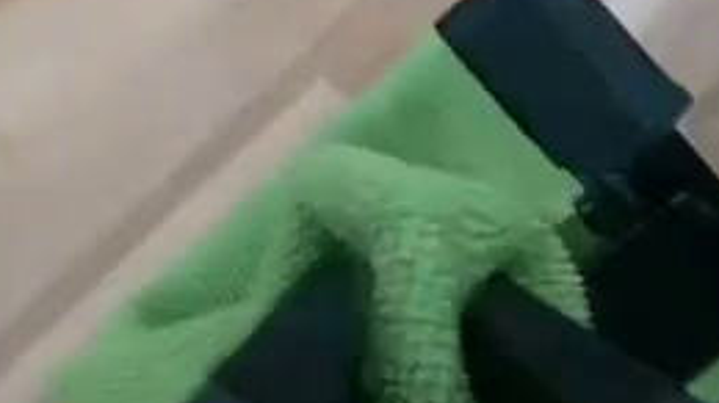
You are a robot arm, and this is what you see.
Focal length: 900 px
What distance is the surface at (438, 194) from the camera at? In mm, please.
~108 millimetres
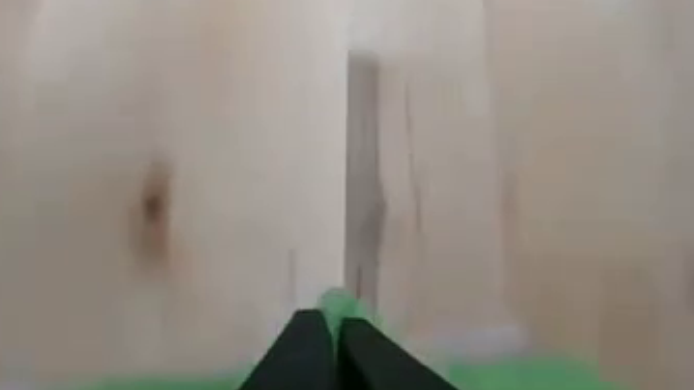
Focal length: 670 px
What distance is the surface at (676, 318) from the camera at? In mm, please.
~182 millimetres
